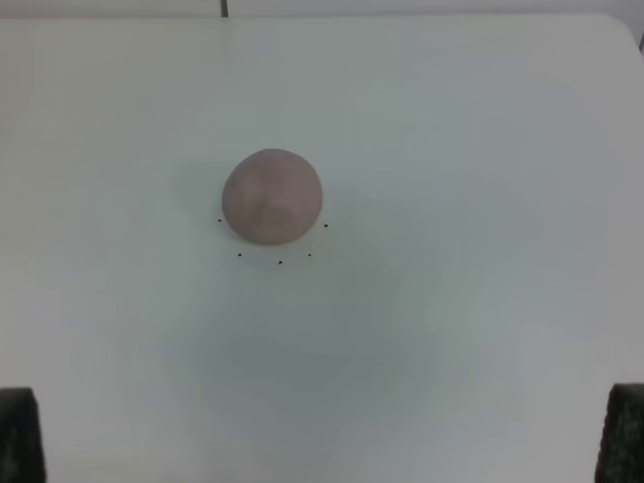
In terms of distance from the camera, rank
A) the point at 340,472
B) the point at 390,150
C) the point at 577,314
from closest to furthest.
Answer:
the point at 340,472, the point at 577,314, the point at 390,150

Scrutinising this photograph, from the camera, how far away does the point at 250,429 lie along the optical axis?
1.335 ft

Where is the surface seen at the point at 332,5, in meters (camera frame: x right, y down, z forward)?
(0.010, -0.226, 0.719)

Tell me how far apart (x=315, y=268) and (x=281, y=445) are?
13.0cm

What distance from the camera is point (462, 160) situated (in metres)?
0.569

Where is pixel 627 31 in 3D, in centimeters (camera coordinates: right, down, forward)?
(28.1, -19.3, 70.2)

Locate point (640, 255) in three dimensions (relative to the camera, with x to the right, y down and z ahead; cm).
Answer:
(21.2, 0.9, 50.7)

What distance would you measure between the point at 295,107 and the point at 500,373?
0.284 m

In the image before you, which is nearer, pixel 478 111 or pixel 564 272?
pixel 564 272

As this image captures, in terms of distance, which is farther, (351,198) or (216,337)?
(351,198)

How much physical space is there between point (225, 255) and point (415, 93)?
23.5 centimetres

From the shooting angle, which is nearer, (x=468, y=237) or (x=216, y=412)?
(x=216, y=412)

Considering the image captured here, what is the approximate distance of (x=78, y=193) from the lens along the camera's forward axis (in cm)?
53.4

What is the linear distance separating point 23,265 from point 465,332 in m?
0.288

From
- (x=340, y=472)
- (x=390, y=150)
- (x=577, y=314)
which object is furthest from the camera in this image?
(x=390, y=150)

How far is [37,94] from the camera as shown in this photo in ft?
2.024

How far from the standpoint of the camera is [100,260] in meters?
0.491

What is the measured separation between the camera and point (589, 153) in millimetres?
579

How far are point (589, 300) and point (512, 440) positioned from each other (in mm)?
119

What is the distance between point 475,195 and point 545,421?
184mm

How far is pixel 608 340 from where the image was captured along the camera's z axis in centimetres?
45.6

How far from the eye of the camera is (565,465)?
1.308 ft

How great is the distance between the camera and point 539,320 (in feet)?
1.528
